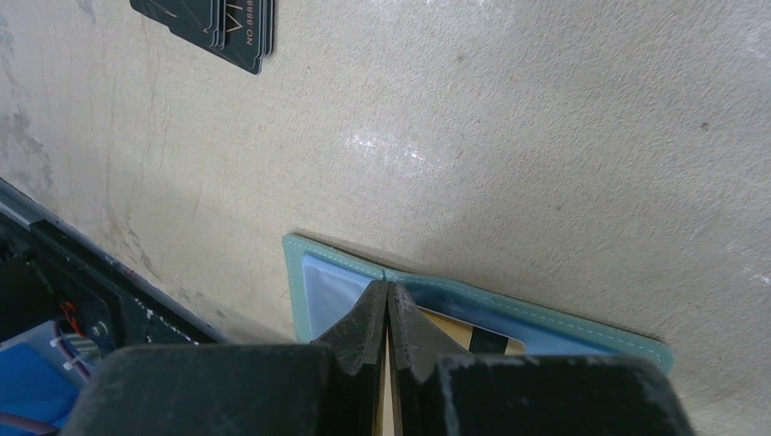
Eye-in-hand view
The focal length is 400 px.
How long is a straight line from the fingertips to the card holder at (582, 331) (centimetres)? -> 6.9 centimetres
